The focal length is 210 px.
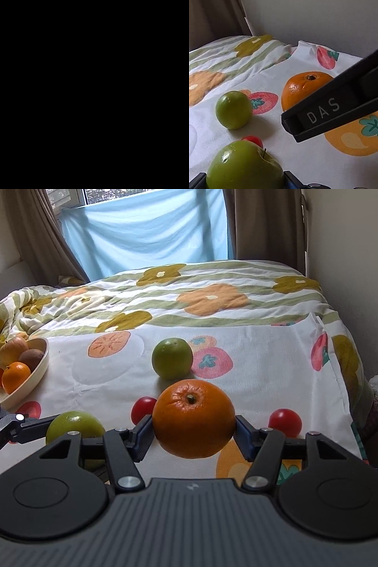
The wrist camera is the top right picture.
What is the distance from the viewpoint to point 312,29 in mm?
1032

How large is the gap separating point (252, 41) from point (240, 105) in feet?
2.844

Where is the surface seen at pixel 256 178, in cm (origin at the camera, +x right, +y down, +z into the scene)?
(-1.5, 4.8, 11.4)

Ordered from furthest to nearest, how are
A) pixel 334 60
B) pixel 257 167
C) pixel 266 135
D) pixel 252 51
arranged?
pixel 252 51 → pixel 334 60 → pixel 266 135 → pixel 257 167

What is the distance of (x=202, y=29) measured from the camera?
137.7cm

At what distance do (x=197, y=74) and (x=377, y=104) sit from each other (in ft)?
3.204

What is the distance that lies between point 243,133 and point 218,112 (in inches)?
1.75

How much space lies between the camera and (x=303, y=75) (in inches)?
7.56

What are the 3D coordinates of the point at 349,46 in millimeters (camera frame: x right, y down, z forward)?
(297, -216, 898)

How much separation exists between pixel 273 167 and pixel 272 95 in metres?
0.222

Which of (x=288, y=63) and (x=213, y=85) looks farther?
(x=213, y=85)

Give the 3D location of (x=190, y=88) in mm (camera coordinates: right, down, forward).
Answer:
(-387, -32, 828)

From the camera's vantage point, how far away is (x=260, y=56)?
35.70 inches

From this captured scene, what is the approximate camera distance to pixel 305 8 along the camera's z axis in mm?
984

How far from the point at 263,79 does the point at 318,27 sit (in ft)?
2.307

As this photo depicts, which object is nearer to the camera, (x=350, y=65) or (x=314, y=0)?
(x=350, y=65)

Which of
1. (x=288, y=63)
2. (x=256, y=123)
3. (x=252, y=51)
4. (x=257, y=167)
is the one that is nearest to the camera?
(x=257, y=167)

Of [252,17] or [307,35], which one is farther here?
[252,17]

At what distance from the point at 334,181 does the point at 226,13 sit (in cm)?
149.3

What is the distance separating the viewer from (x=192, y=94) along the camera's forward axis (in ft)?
2.583

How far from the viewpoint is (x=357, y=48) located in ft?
2.843

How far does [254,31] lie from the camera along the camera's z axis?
58.78 inches

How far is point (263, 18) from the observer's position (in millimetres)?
1307
